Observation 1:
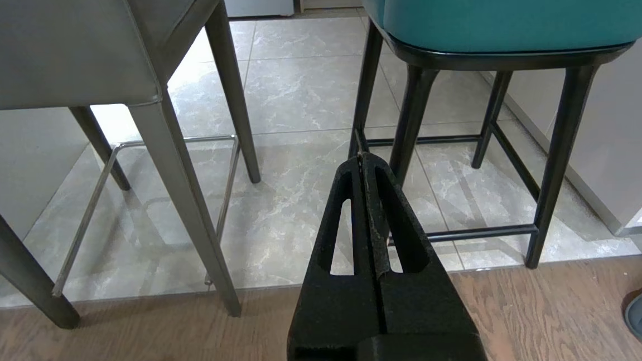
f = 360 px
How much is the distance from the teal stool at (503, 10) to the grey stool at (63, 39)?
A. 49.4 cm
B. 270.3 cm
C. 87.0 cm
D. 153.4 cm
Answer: A
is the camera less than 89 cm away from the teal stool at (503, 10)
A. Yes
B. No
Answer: A
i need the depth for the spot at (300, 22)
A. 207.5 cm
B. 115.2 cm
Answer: A
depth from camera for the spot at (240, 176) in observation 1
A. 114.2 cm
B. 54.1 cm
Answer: A
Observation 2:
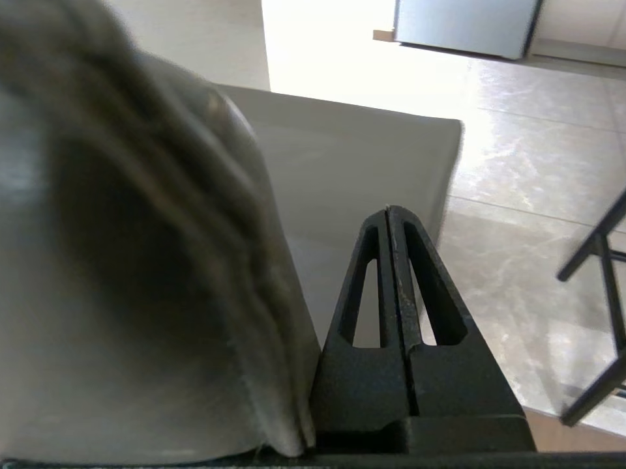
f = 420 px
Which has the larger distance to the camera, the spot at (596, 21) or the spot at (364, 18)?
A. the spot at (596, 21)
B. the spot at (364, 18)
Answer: B
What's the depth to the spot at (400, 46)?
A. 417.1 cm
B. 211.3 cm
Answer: B
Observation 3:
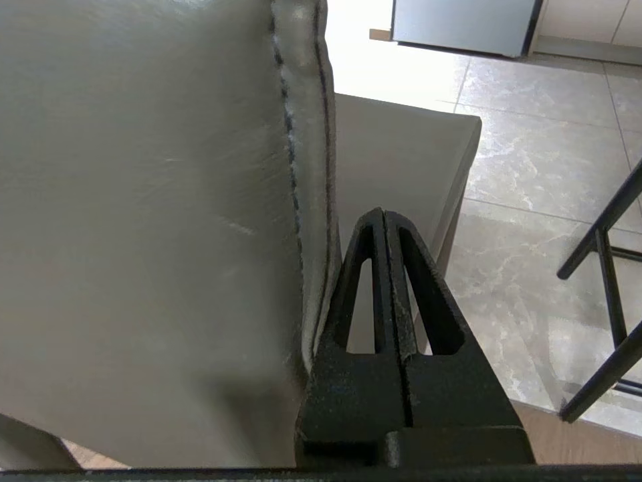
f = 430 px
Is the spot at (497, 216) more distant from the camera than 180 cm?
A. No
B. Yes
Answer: A
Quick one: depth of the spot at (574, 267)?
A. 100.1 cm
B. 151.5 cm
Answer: A
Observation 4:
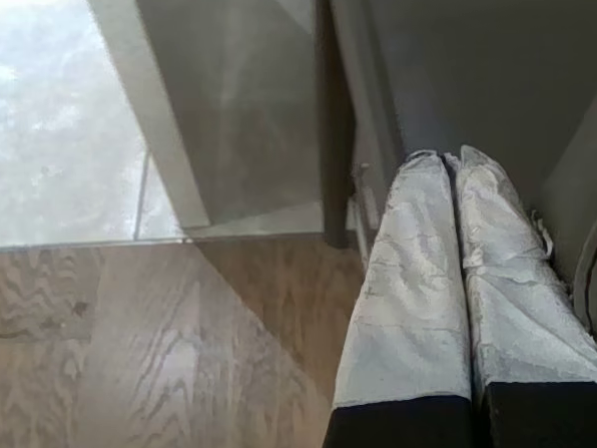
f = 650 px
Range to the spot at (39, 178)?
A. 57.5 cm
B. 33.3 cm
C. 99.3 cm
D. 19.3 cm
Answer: C
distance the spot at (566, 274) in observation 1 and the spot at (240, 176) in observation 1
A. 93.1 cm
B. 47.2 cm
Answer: A
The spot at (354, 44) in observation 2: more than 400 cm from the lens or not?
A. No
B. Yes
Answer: A
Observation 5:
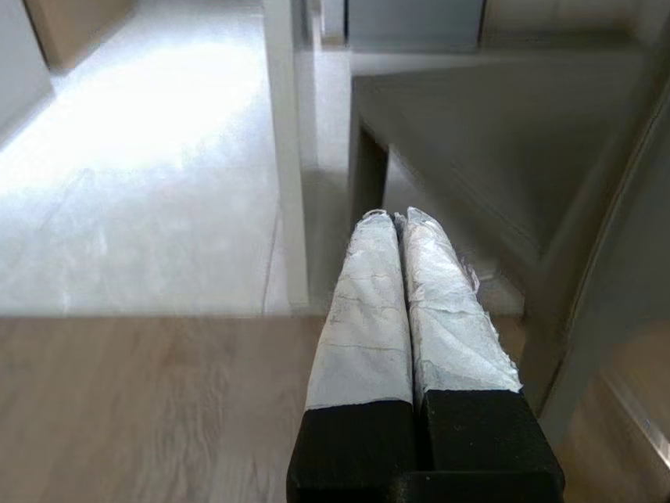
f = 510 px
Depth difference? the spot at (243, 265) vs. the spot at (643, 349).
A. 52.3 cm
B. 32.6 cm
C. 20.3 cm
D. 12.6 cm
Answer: C
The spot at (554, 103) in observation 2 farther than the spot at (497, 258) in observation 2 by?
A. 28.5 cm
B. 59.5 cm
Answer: B
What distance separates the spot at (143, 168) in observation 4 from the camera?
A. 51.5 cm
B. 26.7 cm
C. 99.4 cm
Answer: C
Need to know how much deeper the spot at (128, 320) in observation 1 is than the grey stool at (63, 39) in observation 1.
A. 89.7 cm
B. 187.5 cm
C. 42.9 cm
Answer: C
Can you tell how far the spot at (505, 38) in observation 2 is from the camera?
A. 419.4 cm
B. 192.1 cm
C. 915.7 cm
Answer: B
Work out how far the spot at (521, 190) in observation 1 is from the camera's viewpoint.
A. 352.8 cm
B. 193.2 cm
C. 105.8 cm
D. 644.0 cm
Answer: C
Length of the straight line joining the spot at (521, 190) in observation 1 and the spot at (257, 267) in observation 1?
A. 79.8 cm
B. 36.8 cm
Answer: A
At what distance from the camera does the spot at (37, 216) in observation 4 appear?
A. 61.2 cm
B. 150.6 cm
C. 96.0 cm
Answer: C
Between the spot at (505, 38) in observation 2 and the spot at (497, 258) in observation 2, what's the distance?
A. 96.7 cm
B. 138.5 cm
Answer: B
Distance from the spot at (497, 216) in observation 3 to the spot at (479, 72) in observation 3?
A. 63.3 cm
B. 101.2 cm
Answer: B
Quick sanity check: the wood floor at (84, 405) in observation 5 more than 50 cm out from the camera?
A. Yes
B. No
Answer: A
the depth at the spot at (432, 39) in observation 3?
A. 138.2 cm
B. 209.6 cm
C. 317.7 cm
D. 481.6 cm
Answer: B
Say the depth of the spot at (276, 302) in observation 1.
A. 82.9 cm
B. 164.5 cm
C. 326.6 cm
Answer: A
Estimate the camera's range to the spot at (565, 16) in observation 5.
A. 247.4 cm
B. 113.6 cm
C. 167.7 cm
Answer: A
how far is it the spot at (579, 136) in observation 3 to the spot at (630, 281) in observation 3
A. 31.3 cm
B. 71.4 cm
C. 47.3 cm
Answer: B
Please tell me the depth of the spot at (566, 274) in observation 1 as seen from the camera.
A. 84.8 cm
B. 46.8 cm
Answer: A
